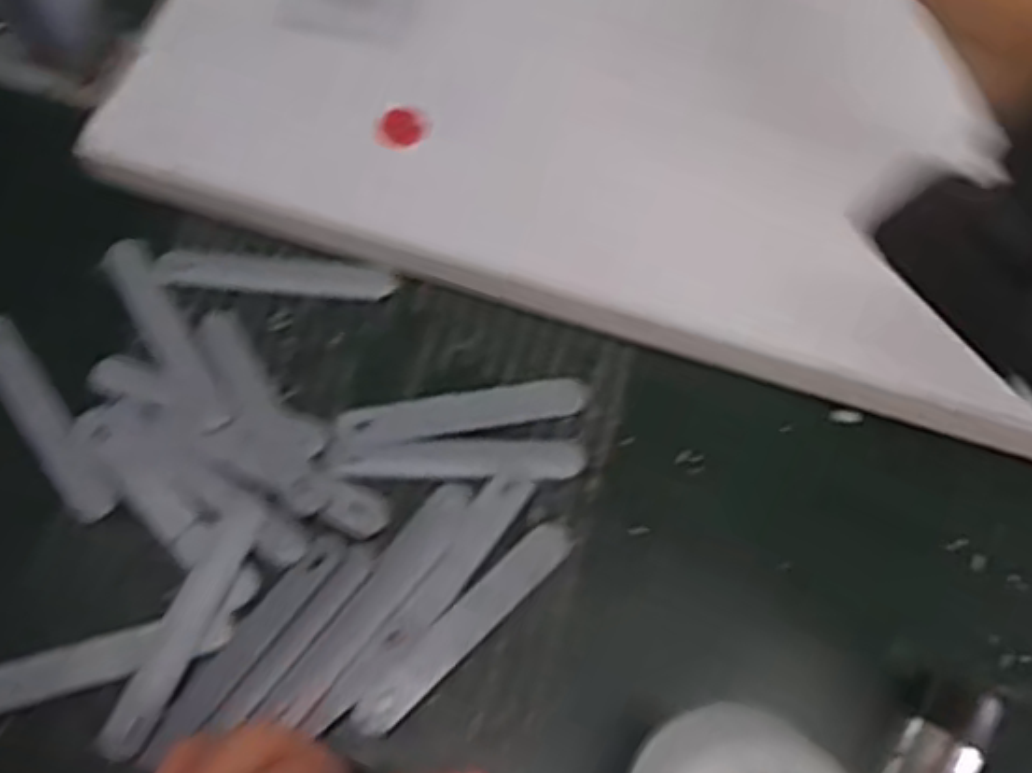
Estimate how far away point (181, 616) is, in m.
0.374
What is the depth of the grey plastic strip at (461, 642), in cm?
37.5
